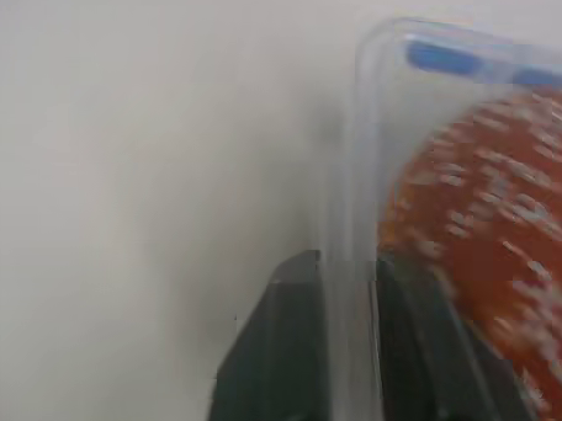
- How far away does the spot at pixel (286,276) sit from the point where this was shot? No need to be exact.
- Looks like 8 centimetres.
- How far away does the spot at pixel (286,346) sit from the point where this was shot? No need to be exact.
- Looks like 6 centimetres.
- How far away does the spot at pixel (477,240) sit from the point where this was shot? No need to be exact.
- Looks like 8 centimetres.
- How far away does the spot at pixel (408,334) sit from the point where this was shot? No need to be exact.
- Looks like 7 centimetres.
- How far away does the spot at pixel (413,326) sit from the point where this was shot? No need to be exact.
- Looks like 7 centimetres.
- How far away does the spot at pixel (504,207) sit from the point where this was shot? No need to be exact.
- Looks like 8 centimetres.
